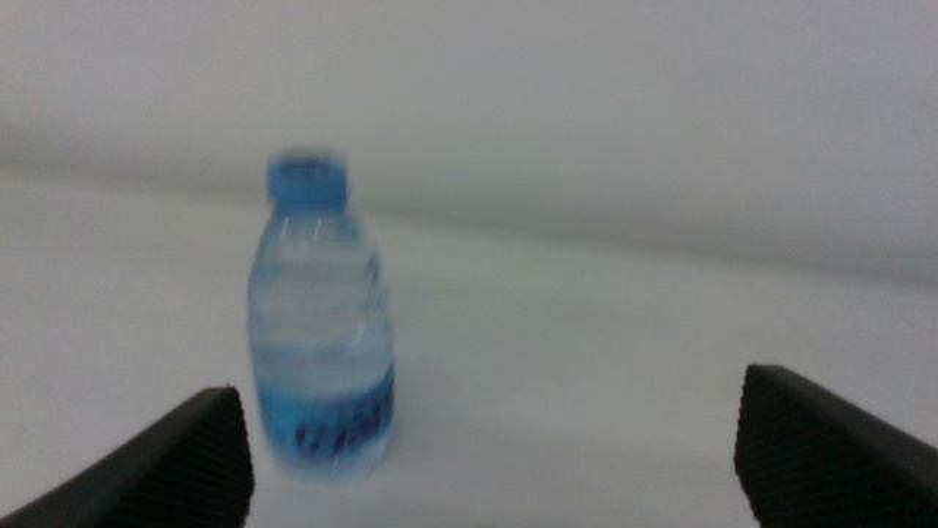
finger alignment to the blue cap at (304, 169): left: 2.8 inches, then up: 0.7 inches
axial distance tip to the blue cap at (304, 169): 6.1 inches
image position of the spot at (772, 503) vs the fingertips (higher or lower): lower
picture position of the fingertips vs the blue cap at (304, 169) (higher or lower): lower
